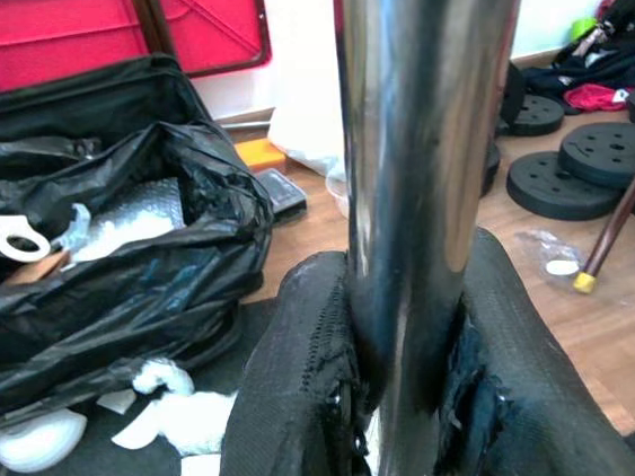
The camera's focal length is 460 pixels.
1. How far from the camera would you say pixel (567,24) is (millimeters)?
1340 mm.
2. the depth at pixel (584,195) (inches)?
33 in.
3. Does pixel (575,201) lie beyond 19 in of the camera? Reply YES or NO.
YES.
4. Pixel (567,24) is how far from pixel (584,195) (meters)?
0.78 m.
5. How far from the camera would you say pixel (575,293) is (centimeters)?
71 cm.
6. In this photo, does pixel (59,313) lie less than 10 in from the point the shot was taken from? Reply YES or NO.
NO.
